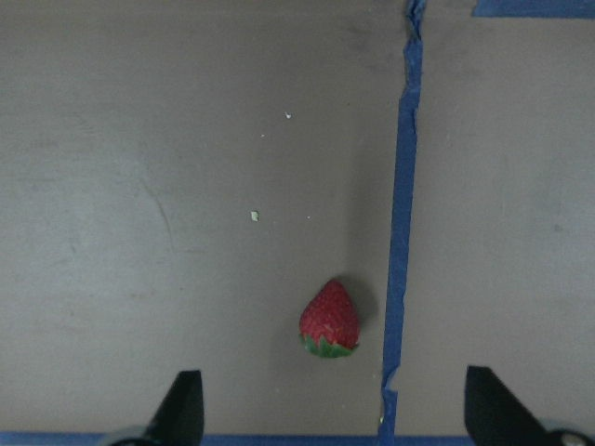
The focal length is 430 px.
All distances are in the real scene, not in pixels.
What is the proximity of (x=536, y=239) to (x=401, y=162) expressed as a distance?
81mm

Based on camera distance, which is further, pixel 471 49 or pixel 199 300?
pixel 199 300

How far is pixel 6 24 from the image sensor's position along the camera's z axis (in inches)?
7.82

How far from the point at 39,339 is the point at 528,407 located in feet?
0.89

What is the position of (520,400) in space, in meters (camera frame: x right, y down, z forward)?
(0.124, 0.098, 0.240)

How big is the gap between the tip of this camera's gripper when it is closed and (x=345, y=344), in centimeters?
4.5

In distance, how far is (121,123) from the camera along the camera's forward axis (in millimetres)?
208

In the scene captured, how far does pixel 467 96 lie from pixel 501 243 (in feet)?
0.25

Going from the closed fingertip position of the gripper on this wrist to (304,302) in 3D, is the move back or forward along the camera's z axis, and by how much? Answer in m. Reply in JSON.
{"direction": "forward", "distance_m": 0.068}

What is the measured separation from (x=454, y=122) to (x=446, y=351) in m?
0.12

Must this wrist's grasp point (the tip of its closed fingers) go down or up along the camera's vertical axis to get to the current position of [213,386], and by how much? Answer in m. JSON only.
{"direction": "down", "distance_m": 0.032}

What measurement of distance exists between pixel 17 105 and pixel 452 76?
20.8cm

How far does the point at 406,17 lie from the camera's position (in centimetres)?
19.7

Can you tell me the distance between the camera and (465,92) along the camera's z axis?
205mm

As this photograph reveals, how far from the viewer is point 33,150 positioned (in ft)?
0.69

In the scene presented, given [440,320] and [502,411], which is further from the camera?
[440,320]

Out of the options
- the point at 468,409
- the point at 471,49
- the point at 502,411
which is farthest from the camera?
the point at 471,49

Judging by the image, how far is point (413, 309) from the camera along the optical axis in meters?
0.23

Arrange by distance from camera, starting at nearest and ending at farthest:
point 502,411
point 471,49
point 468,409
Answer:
point 502,411 < point 468,409 < point 471,49

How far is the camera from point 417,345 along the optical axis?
23.3 cm

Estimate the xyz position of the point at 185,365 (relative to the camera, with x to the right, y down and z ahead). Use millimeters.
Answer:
(-62, 77, 236)

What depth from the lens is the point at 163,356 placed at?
23.5 centimetres

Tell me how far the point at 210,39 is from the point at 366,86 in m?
0.08

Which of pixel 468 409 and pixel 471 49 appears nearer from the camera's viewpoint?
pixel 468 409

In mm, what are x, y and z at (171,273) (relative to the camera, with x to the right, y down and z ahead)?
(-66, 26, 225)

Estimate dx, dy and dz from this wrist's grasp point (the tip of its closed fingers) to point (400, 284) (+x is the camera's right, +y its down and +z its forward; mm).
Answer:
(41, -26, 65)

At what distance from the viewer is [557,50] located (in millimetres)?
200
